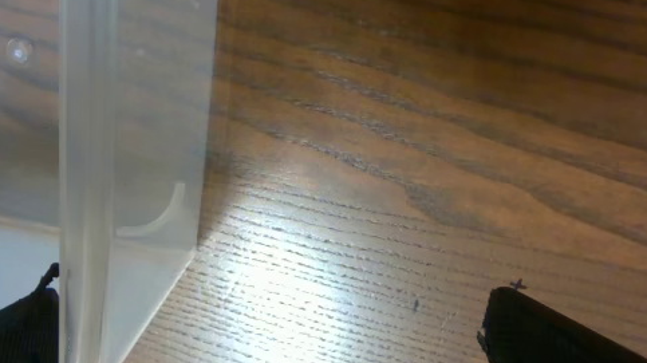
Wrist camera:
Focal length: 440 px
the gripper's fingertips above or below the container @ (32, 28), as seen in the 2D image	Below
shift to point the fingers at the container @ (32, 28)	Left 10 cm, up 5 cm
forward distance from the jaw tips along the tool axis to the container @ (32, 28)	12 cm
